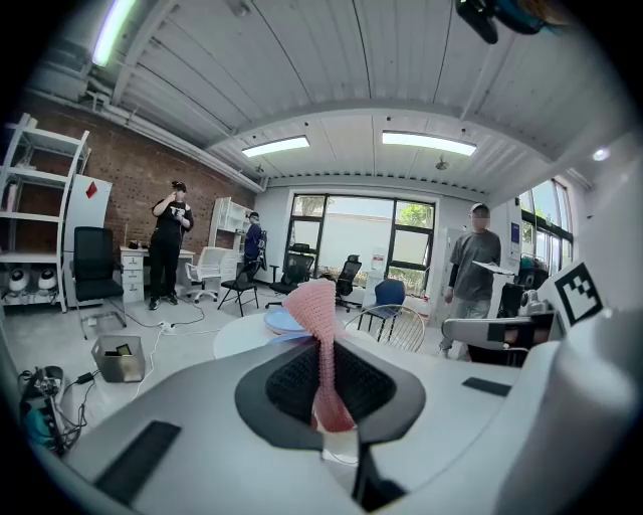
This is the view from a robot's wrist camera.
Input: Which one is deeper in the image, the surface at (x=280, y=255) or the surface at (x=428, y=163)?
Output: The surface at (x=280, y=255)
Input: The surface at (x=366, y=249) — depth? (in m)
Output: 3.29 m
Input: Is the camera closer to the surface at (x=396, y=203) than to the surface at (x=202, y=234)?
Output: No
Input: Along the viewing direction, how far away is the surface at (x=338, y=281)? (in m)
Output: 3.03 m
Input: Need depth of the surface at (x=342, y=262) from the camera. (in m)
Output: 3.45 m
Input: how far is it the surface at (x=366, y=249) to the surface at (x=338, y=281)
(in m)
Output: 0.96 m
